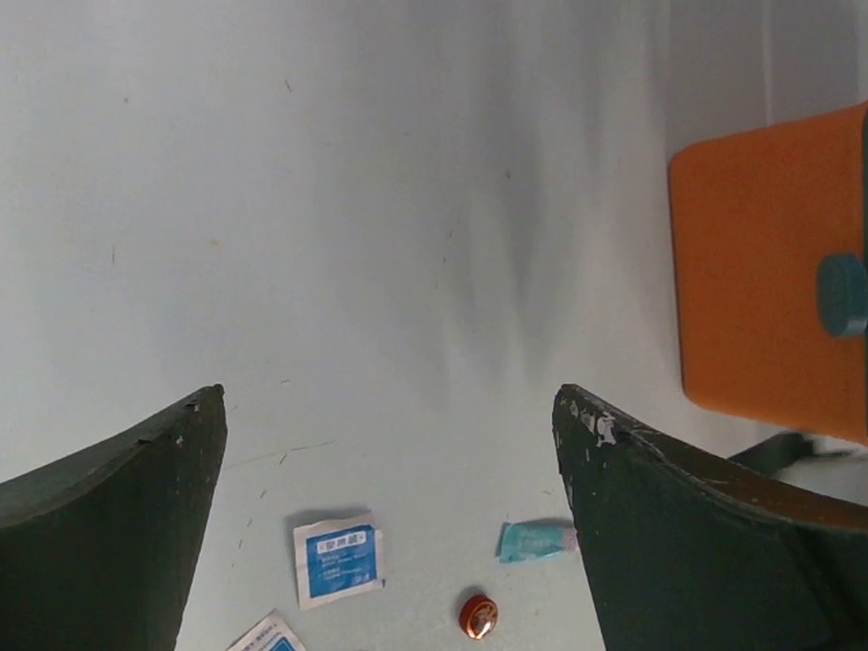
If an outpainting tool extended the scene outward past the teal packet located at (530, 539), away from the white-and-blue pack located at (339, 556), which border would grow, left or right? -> Right.
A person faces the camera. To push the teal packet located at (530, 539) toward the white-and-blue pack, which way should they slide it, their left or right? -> Right.
